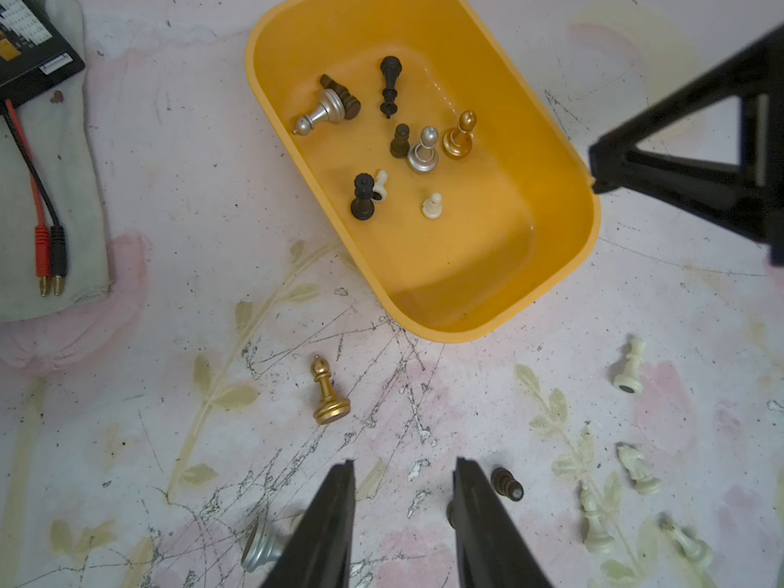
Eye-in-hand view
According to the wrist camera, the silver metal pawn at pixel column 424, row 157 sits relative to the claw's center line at 1.6 inches up.
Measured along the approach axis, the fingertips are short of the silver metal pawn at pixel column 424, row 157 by 9.1 inches.
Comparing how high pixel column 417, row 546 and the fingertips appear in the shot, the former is lower.
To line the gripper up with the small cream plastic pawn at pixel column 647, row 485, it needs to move 7.0 inches right.
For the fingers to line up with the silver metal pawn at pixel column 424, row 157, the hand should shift 0.6 inches right.
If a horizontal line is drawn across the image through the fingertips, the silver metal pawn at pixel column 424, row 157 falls above it.
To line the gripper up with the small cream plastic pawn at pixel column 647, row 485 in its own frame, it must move 6.1 inches down.
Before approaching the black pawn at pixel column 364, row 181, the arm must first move 1.1 inches left and 1.4 inches up.
